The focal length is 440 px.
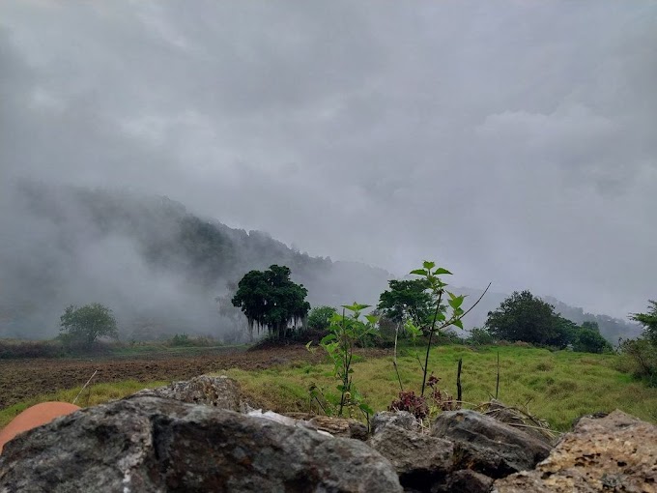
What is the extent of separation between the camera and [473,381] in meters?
19.6

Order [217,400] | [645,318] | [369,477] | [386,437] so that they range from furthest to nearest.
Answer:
[645,318], [217,400], [386,437], [369,477]

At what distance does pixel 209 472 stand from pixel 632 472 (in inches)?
83.4

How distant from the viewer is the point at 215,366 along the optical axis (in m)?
28.3

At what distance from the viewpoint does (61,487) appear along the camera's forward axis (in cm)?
171

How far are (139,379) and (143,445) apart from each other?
2278 centimetres

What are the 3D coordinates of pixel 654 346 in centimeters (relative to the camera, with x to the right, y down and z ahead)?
(1572, 482, 2139)

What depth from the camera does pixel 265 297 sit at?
53.2 m

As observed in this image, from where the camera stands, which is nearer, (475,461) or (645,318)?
(475,461)

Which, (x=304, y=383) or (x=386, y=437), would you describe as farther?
(x=304, y=383)

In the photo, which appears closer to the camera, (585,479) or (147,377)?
(585,479)

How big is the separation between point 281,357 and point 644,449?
32719 millimetres

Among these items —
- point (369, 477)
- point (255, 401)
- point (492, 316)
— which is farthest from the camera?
point (492, 316)

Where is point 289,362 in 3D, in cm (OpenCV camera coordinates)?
(-252, 749, 2853)

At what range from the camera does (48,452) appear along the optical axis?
185 cm

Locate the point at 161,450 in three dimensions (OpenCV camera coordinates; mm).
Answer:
(-703, 862, 1872)

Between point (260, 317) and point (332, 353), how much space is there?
49.8 m

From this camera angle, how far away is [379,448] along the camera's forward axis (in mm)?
2787

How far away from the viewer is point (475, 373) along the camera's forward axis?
21844 millimetres

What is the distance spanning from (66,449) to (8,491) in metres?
0.22

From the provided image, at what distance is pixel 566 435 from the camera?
283cm

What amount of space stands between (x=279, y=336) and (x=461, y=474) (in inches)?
2019

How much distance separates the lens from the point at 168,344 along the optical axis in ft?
235
